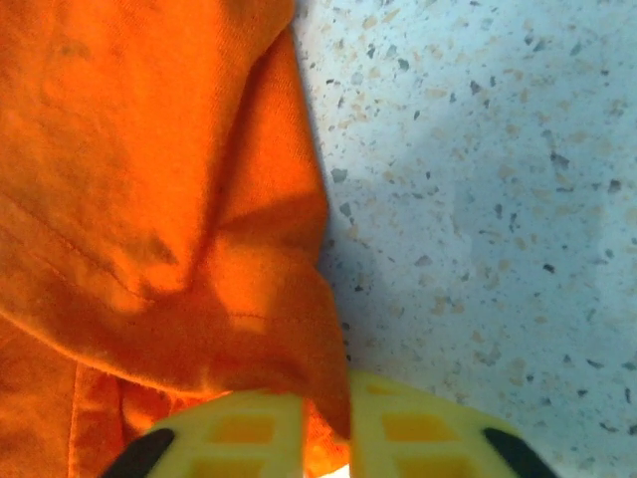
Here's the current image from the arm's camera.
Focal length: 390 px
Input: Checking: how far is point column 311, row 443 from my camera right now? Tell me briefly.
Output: 3.4in.
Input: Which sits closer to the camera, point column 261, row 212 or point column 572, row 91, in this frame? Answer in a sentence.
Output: I'd say point column 572, row 91.
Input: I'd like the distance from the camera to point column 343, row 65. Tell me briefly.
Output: 3.8in or so.
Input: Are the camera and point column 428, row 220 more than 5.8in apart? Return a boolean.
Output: false
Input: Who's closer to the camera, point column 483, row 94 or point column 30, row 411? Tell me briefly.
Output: Point column 483, row 94, by the look of it.
